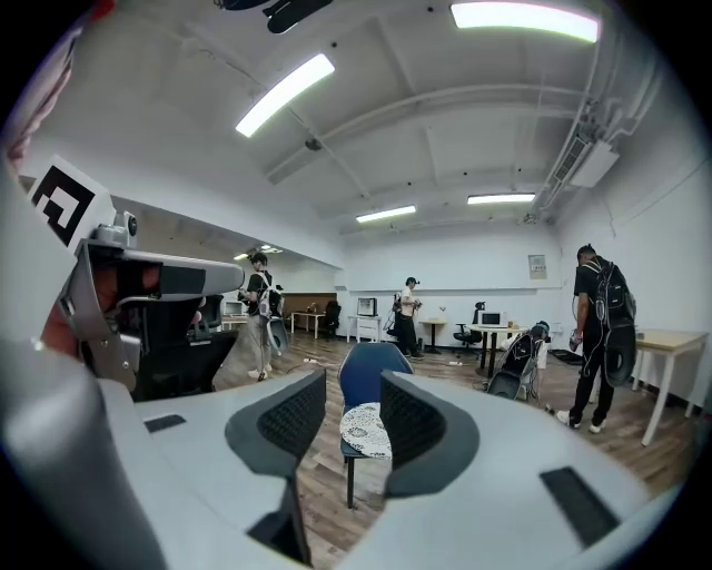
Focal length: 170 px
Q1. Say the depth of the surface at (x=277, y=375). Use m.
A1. Close to 2.00 meters.

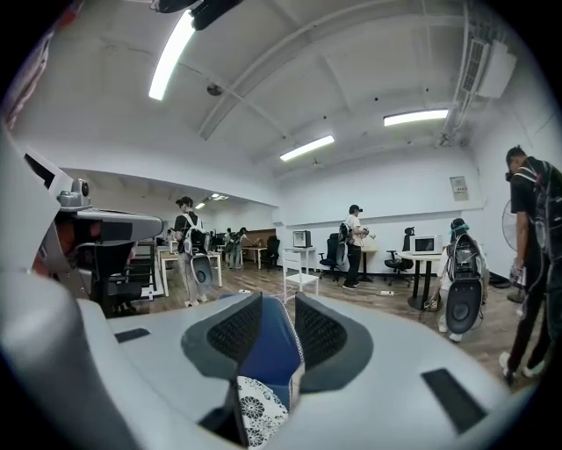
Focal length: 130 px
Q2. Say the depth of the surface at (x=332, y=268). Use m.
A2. Close to 3.04 meters.

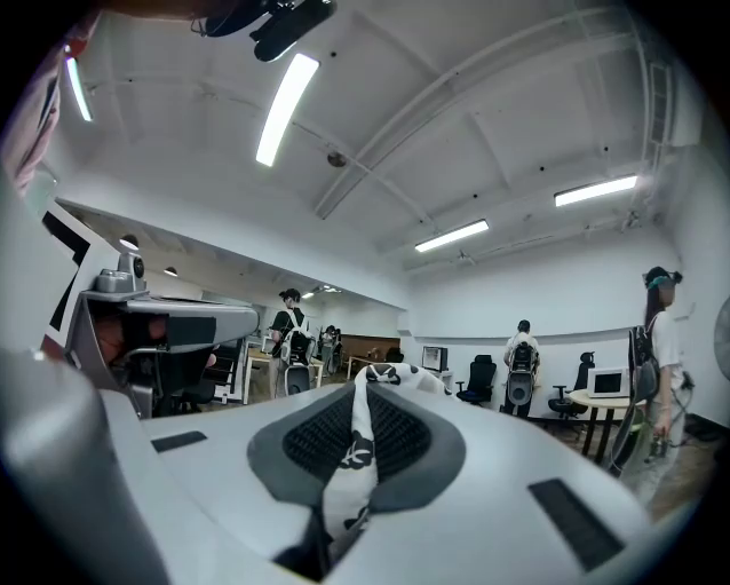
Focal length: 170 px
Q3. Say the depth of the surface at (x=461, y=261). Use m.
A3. Close to 3.39 meters.

